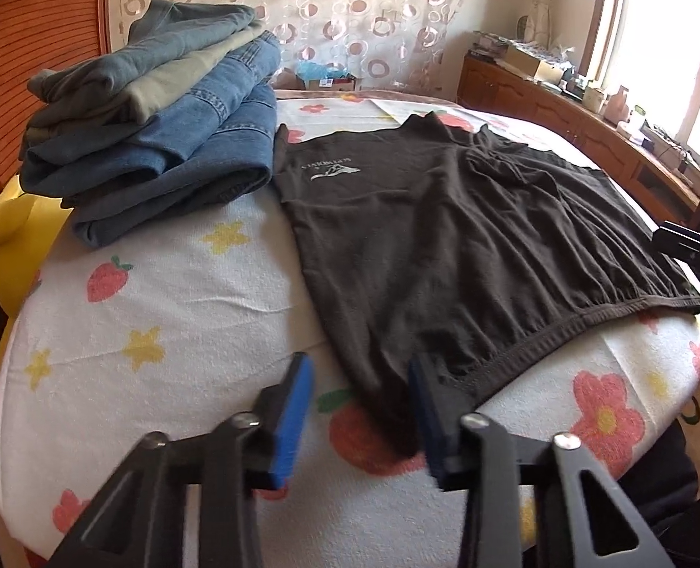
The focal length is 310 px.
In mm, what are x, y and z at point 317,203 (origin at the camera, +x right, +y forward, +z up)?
(-21, 197, 51)

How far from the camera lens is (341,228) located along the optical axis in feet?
0.599

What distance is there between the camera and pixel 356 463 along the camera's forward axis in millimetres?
104

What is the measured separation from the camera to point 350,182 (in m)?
0.221

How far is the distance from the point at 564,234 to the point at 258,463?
9.36 inches

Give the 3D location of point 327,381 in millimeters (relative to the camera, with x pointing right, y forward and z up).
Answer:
(-9, 125, -40)

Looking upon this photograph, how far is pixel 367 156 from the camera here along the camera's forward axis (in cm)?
25.2

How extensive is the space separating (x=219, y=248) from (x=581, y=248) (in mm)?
251

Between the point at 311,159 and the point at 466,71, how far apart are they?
2.083 meters

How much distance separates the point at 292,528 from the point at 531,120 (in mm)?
1847

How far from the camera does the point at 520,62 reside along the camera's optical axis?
4.184 ft

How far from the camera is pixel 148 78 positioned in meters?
0.128

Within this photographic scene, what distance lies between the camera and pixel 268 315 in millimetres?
144

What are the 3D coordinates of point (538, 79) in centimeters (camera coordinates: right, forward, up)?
(102.7, 123.5, 114.2)

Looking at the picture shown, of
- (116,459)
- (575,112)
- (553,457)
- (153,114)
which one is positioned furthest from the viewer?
(575,112)

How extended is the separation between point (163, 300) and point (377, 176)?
0.171 m

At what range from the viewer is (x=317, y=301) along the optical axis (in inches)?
5.79

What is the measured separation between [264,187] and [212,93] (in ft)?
0.270

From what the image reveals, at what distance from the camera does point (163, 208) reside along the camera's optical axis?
0.172 m

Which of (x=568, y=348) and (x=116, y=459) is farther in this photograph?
(x=568, y=348)

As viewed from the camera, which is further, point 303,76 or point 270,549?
point 303,76

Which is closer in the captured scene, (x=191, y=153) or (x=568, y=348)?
(x=568, y=348)

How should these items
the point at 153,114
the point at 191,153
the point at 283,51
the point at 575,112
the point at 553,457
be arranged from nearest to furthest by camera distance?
the point at 553,457 → the point at 153,114 → the point at 191,153 → the point at 575,112 → the point at 283,51
